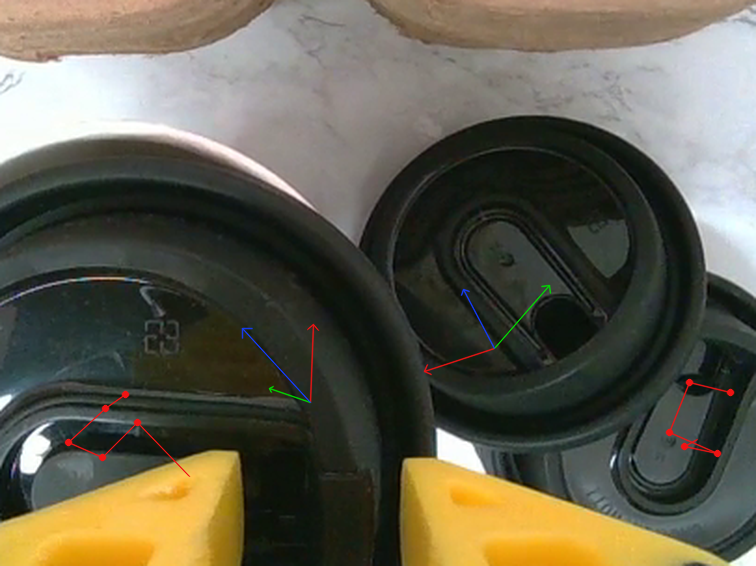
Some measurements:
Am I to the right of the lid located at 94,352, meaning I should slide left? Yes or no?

Yes.

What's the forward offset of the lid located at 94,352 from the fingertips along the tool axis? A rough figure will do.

Approx. 12 millimetres.

